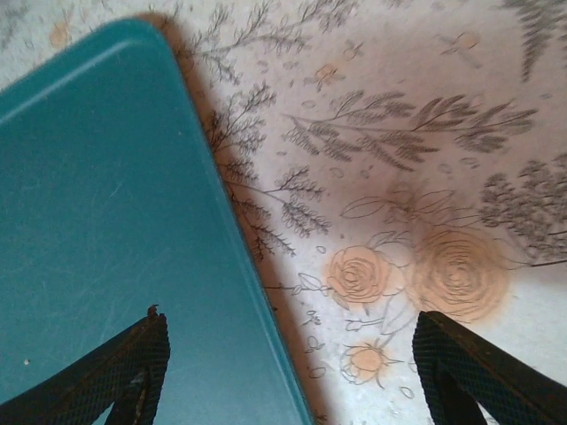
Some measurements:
Teleop check — nudging the hand 6.3 centimetres forward, would it still be short of the floral cloth at (425, 133)? (yes/no)
Answer: yes
Up or down relative to the camera picture to get the arm pointing at the floral cloth at (425, 133)?
Answer: up
Give me the side offset to the tray at (98, 196), measured from the fingertips. Report lengths in centimetres. Positive means right.
Answer: -11
